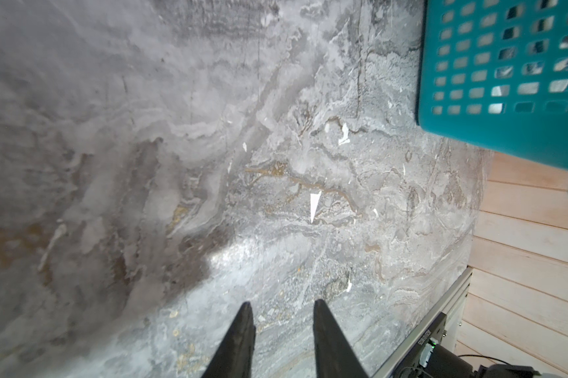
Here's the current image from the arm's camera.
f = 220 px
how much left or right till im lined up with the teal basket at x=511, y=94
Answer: That's 156 millimetres right.
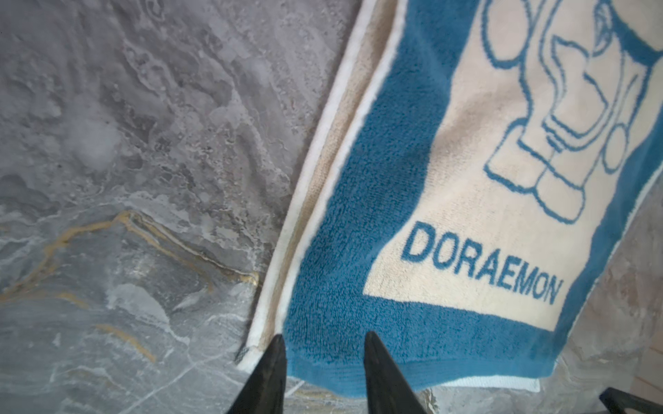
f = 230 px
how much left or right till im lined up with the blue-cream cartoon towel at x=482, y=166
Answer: That's 106 millimetres right.
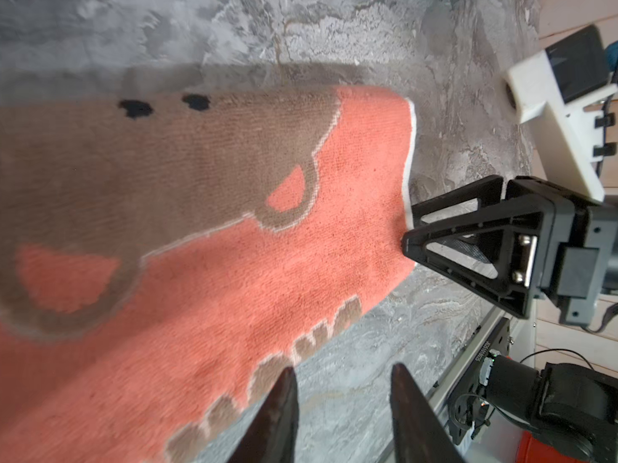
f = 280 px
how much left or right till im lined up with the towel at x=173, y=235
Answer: That's 61 millimetres left.
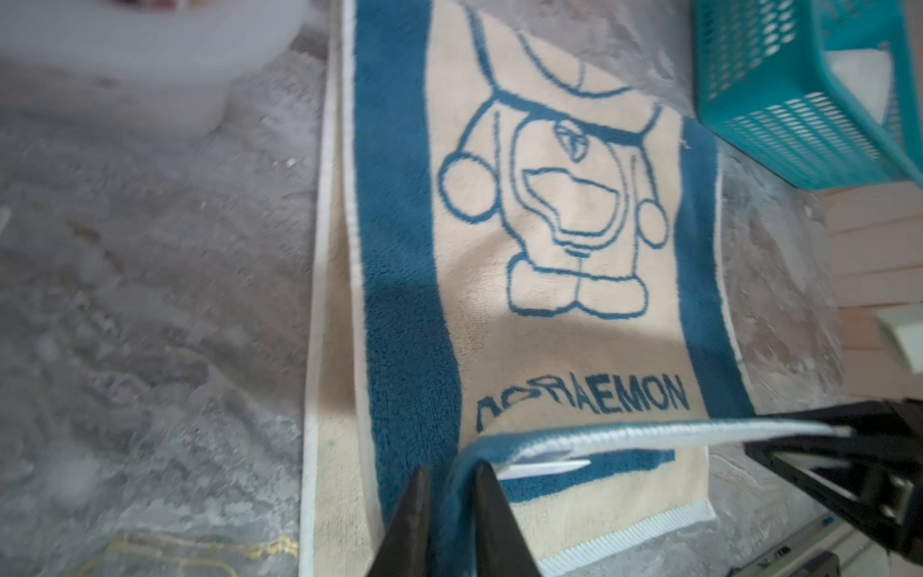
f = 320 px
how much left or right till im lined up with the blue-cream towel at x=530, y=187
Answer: That's 58 millimetres right.
